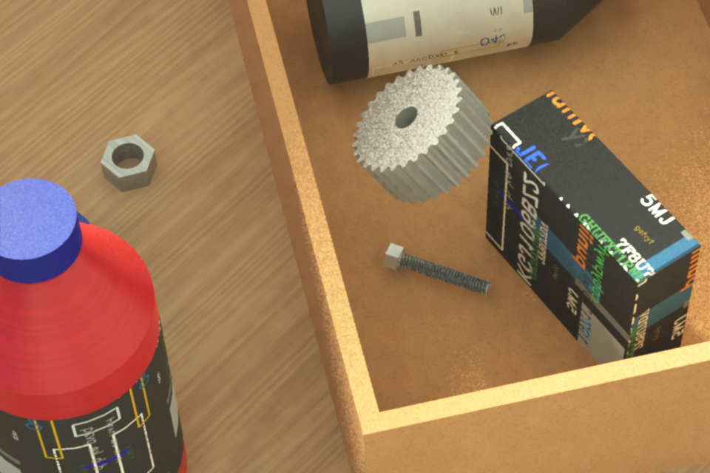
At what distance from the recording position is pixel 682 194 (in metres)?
0.794

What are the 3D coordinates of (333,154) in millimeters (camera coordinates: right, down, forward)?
(-9, -33, 810)

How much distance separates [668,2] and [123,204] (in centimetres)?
24.6

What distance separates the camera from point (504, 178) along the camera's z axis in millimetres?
739

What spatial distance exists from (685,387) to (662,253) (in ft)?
0.155

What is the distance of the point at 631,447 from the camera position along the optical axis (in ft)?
2.316

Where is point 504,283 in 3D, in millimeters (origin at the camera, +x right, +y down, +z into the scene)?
(58, 18, 772)

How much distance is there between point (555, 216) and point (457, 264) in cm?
7.1

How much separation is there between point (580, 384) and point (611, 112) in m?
0.187

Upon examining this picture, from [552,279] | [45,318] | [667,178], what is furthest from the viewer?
[667,178]

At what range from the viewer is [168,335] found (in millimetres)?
766

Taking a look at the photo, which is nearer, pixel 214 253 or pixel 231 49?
pixel 214 253

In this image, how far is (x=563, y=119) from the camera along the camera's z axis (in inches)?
28.53

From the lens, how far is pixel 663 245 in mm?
692

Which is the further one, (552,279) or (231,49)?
(231,49)

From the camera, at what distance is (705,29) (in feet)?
2.763

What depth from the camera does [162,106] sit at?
830 millimetres
